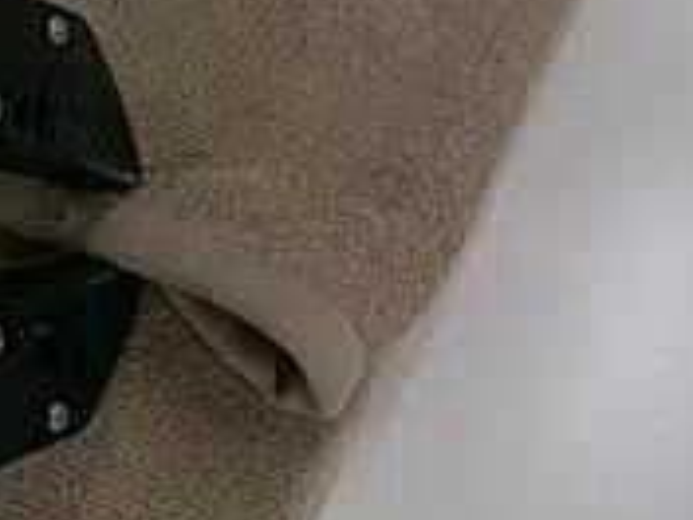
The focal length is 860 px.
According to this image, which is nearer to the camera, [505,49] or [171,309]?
[171,309]

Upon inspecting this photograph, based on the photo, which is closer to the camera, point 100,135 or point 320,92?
point 100,135

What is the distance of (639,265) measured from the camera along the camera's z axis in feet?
0.914

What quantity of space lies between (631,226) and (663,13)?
0.090 metres

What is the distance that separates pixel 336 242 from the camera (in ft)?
0.657

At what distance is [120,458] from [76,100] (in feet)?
0.262

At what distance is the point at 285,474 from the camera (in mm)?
209

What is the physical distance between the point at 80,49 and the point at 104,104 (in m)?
0.012

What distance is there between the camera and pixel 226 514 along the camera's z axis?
7.93 inches

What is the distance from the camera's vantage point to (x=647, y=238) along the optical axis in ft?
0.928

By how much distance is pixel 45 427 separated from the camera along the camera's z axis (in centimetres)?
15.3

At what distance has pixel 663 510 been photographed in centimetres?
26.2

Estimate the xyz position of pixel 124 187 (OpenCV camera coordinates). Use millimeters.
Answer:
(-47, -16, 189)

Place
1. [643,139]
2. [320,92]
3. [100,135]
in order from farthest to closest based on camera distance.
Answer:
1. [643,139]
2. [320,92]
3. [100,135]

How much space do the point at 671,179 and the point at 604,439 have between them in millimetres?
98

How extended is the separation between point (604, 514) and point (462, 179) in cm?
10.9

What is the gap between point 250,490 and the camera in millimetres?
205

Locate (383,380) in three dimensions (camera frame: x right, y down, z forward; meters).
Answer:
(0.011, 0.032, 0.231)

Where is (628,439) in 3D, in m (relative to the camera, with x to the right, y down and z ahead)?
(0.088, 0.056, 0.262)

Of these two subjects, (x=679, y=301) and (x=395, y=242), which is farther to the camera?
(x=679, y=301)

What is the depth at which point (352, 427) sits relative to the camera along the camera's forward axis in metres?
0.223

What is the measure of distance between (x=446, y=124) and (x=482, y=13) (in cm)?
4.4

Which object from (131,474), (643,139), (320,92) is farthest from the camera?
(643,139)
